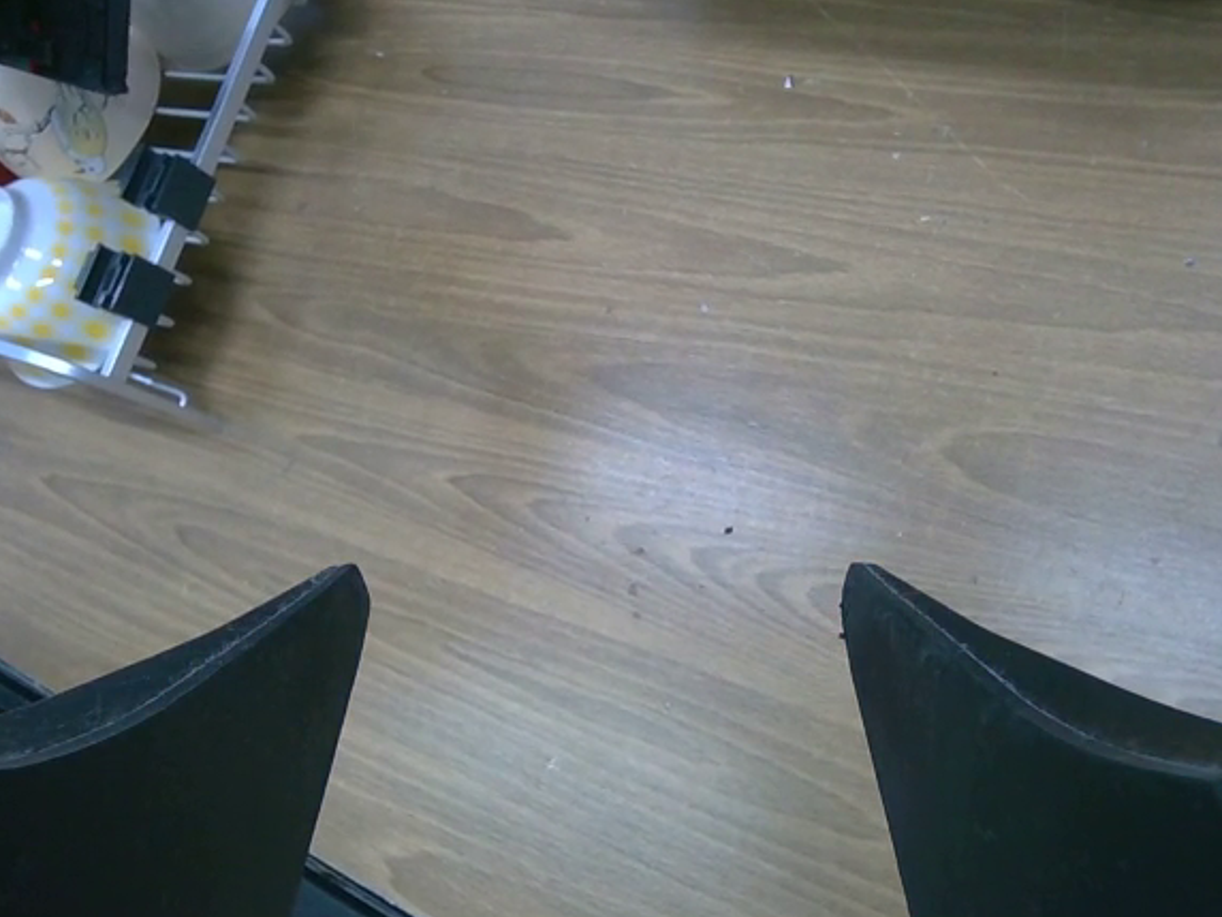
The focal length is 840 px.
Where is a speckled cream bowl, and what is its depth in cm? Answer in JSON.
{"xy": [22, 236], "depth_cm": 40.4}
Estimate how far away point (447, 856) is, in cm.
36.1
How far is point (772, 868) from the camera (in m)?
0.31
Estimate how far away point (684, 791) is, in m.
0.33
